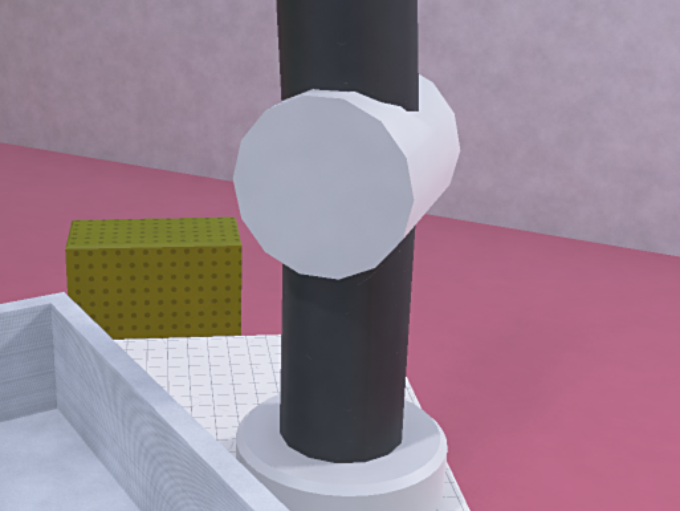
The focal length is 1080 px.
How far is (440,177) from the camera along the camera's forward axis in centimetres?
54.1

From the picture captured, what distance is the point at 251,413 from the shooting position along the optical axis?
61.2 cm

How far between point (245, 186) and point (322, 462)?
15.5 cm

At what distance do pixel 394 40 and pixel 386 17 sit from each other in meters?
0.012

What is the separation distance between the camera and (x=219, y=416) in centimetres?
67.8

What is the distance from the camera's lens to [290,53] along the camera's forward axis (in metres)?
0.505

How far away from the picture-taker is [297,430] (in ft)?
1.873

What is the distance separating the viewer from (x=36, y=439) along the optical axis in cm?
63.4

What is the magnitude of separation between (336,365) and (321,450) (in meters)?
0.051

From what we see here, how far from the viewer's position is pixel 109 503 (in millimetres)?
576

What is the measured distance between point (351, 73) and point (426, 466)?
0.692ft

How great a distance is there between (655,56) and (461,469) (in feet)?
4.569

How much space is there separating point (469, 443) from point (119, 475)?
141.5 centimetres

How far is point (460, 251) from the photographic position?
2.882 metres

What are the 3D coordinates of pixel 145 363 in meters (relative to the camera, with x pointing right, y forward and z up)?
(-0.135, 0.743, -0.075)

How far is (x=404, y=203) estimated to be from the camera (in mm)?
490

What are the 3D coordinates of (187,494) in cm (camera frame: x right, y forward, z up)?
(-7.3, 51.0, -11.4)

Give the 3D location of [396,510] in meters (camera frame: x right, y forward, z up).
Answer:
(0.029, 0.556, -0.131)
